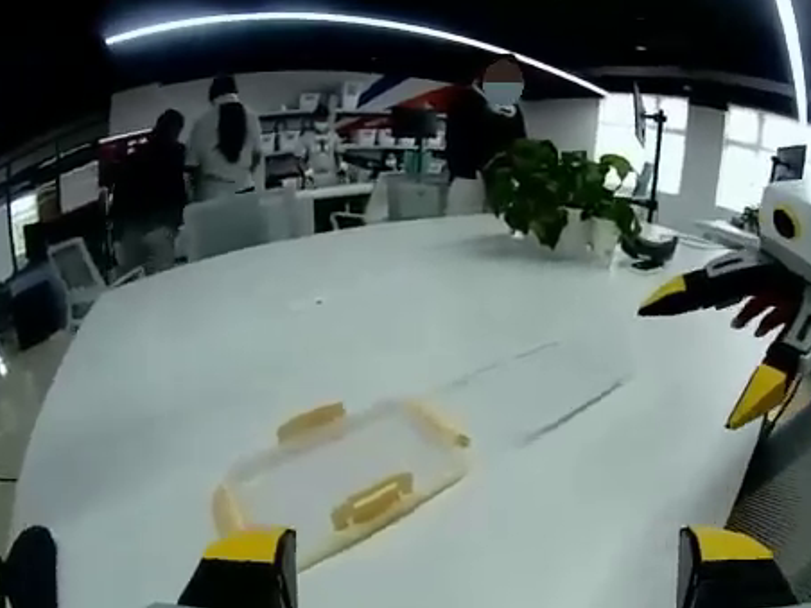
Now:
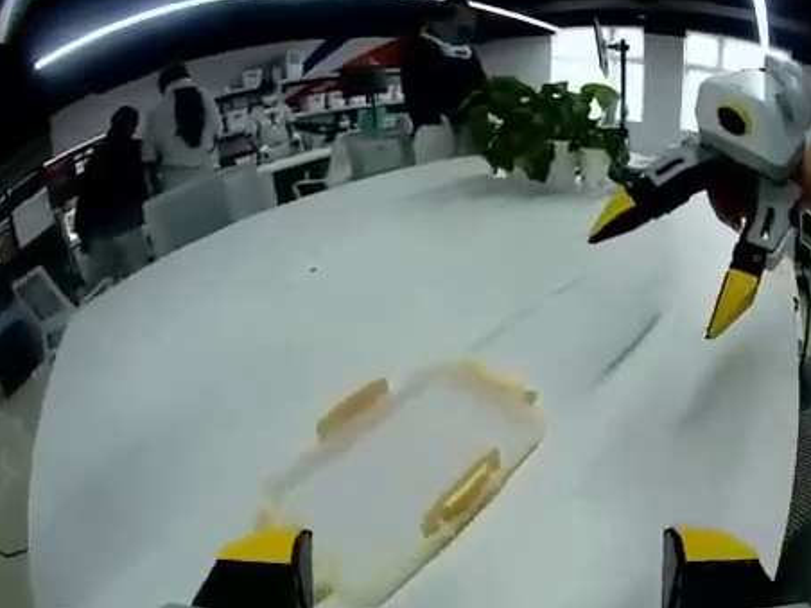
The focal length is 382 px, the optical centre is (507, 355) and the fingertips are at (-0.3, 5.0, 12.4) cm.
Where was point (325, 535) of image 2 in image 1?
[265, 516]
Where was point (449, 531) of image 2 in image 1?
[359, 532]
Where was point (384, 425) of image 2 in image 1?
[341, 442]
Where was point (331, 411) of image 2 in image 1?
[290, 421]
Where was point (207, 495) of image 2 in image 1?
[181, 469]
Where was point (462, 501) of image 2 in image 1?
[369, 508]
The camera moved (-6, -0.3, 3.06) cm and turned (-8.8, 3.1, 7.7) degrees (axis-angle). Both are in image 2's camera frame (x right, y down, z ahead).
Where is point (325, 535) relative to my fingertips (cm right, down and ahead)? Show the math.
In image 1: (265, 516)
Lens distortion: too large to triangulate
Depth by eye ≈ 18.5 cm
Right of the camera ≈ -10.5 cm
Down from the camera ≈ 10.4 cm
Offset = (right, down, depth) - fingertips = (-10.5, 10.4, 18.5) - (-0.3, 5.0, 12.4) = (-10.2, 5.4, 6.1) cm
Between the fingers? no
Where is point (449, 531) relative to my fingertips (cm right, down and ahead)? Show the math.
In image 1: (359, 532)
Lens distortion: too large to triangulate
Depth by eye ≈ 19.2 cm
Right of the camera ≈ -3.2 cm
Down from the camera ≈ 9.7 cm
Offset = (right, down, depth) - fingertips = (-3.2, 9.7, 19.2) - (-0.3, 5.0, 12.4) = (-2.9, 4.7, 6.8) cm
Between the fingers? no
